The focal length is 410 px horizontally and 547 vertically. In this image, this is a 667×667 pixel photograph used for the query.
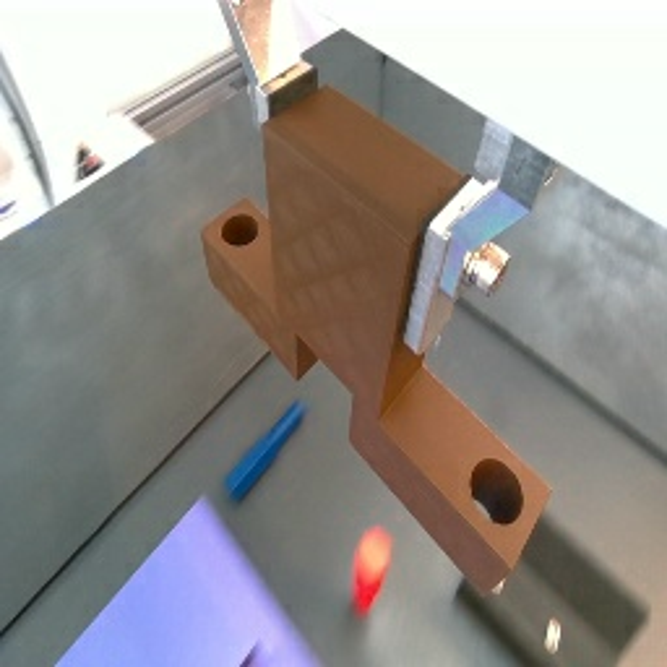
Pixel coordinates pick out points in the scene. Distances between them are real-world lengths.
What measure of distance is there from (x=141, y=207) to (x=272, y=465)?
0.236m

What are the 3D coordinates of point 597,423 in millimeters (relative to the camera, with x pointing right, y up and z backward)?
(297, -71, -440)

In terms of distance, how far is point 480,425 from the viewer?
6.68 inches

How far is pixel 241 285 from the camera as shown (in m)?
0.211

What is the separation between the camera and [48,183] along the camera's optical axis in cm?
45.1

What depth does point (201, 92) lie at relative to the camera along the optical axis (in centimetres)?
87.7

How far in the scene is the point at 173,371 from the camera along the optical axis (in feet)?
1.389

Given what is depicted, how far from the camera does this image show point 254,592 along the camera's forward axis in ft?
1.029

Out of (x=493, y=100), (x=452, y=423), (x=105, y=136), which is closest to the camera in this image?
(x=493, y=100)

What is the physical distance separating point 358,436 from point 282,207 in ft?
0.278

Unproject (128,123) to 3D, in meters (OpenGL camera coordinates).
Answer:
(-0.351, 0.285, -0.722)

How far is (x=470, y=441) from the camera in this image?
16.6 centimetres

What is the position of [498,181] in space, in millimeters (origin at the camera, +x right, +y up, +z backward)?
(41, 27, -95)

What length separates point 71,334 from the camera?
0.373 m

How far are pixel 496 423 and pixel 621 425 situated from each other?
0.443 ft

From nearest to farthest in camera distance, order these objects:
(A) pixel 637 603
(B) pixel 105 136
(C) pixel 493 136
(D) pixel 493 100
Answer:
(D) pixel 493 100
(C) pixel 493 136
(A) pixel 637 603
(B) pixel 105 136

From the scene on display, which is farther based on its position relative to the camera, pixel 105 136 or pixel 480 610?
pixel 105 136

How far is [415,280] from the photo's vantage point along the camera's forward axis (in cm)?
12.3

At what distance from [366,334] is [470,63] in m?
0.081

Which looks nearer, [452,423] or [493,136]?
[493,136]

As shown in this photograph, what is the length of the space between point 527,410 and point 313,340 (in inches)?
14.22

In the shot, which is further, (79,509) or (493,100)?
(79,509)

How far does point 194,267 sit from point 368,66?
328 millimetres
